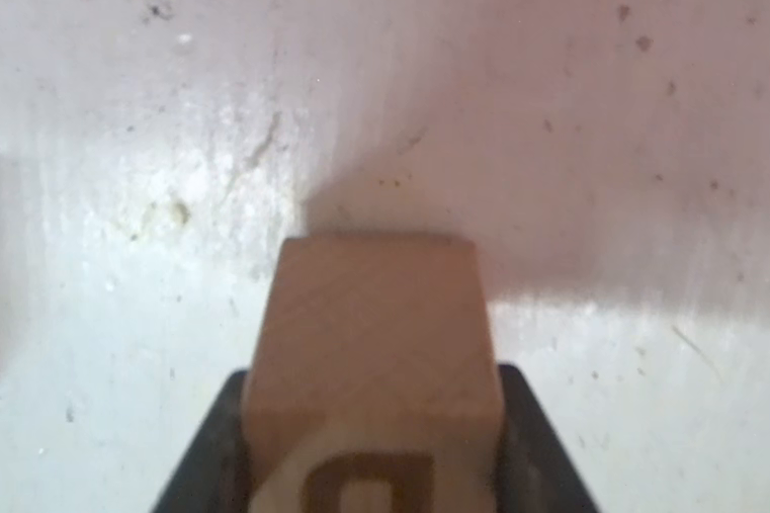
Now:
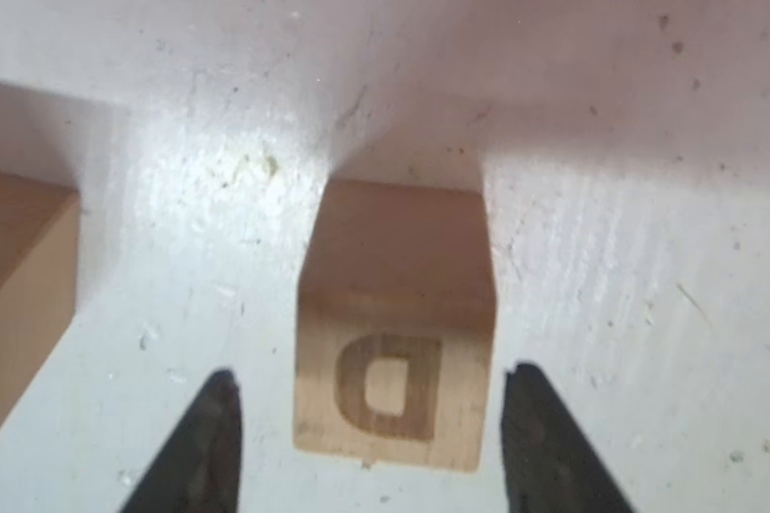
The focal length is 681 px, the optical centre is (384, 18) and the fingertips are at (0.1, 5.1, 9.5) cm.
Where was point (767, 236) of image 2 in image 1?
out of view
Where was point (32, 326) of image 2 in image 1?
out of view
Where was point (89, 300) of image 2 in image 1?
[5, 370]
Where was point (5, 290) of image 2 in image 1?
out of view
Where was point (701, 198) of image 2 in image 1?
[692, 224]
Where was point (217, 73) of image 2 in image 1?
[107, 111]
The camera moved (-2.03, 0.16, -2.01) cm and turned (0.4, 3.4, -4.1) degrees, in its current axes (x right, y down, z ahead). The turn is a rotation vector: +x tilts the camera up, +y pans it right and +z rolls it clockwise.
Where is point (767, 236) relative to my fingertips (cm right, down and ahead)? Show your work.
Match in image 1: out of view, so can't triangulate
Depth: about 12.5 cm
Right of the camera: about 7.1 cm
Down from the camera: about 3.7 cm
Offset = (right, down, depth) - fingertips = (7.1, 3.7, 12.5) - (0.1, 5.1, 9.5) = (7.0, -1.4, 3.0) cm
Between the fingers? no
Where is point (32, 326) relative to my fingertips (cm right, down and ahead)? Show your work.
Match in image 1: out of view, so can't triangulate
Depth: about 12.3 cm
Right of the camera: about -6.4 cm
Down from the camera: about 5.2 cm
Offset = (right, down, depth) - fingertips = (-6.4, 5.2, 12.3) - (0.1, 5.1, 9.5) = (-6.5, 0.1, 2.8) cm
Between the fingers? no
